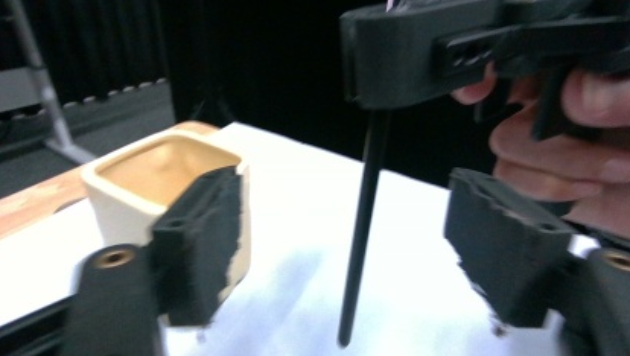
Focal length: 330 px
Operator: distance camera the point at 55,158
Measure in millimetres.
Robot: 1515 millimeters.
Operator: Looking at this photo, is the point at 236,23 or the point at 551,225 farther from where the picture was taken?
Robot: The point at 236,23 sits farther back.
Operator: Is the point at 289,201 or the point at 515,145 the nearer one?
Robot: Pretty sure it's the point at 515,145.
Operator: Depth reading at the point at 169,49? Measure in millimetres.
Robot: Roughly 1286 millimeters from the viewpoint.
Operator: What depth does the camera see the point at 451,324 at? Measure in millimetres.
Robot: The depth is 261 millimeters.
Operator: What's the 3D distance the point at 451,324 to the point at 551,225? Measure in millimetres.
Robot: It's about 228 millimeters.
